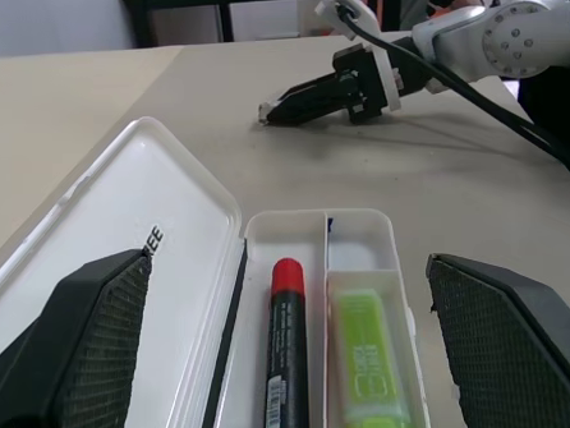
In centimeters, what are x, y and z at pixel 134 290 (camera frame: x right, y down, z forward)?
(-2.8, 1.4, 9.1)

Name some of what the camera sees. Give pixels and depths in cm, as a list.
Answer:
- lime-green marker [369, 409]: 20.2 cm
- red marker [285, 368]: 21.6 cm

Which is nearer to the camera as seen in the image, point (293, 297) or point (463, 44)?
point (293, 297)

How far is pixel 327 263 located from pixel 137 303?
0.662ft

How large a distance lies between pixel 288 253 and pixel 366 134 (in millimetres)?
182

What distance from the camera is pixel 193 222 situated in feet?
0.931

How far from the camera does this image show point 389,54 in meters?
0.409

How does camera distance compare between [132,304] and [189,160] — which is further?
[189,160]

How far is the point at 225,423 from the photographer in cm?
20.8

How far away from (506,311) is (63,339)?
62mm

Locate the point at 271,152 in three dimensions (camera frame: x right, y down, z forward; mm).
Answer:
(-12, -51, 429)

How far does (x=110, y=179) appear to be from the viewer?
0.237 metres

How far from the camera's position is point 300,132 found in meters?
0.461

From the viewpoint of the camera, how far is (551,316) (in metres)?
0.071

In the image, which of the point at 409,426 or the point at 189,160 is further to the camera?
the point at 189,160

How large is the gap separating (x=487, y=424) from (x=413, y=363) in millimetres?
143

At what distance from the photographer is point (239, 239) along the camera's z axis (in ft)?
1.028

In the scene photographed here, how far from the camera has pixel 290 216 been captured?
0.323m
